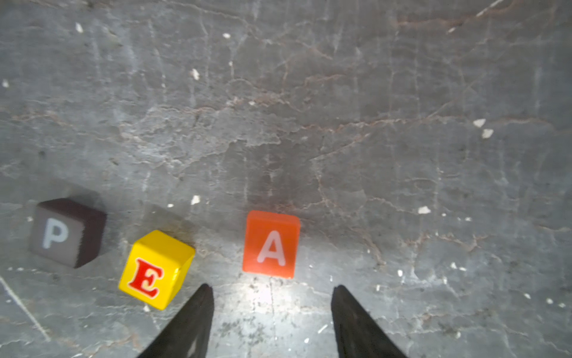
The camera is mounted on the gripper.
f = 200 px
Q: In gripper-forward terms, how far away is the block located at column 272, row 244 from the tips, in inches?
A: 0.6 in.
